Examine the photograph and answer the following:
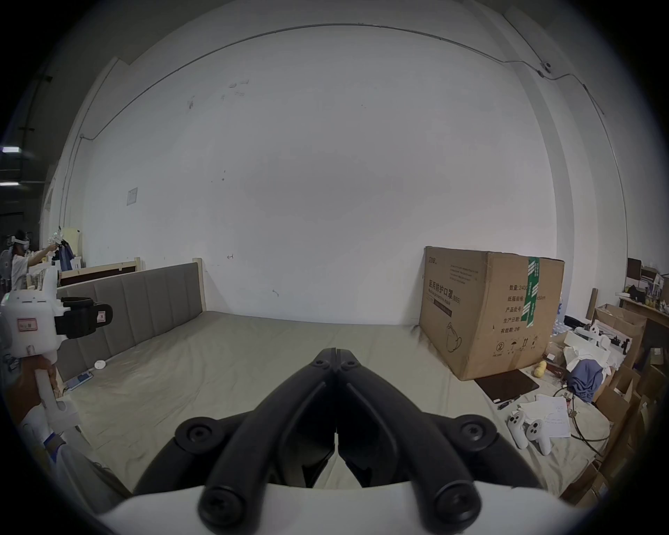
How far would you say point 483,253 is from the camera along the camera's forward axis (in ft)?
1.80

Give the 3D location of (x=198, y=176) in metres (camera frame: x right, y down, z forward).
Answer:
(-1.030, -0.691, 1.170)

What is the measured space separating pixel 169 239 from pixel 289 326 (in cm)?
122.7

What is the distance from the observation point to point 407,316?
1.18m

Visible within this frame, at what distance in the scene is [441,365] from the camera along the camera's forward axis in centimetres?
69.8

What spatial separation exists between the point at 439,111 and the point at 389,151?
55.1cm

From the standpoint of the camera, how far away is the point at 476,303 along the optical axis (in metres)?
0.58

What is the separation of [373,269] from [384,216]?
1.065 feet

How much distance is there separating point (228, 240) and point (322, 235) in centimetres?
64.6

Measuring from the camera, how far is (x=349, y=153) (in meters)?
1.09

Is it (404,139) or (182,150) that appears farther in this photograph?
(182,150)

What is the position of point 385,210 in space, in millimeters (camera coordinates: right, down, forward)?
(302, -341, 1116)

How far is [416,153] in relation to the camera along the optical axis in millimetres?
1047

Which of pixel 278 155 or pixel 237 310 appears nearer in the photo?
pixel 278 155

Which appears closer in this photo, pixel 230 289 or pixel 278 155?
pixel 278 155

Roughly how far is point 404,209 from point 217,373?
124.7cm

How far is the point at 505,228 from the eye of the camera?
3.378ft

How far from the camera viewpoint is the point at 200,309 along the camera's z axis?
1202mm

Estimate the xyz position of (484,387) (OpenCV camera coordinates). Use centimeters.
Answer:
(55.6, 44.2, 50.4)

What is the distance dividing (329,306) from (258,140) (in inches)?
47.81

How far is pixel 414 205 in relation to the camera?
43.11 inches
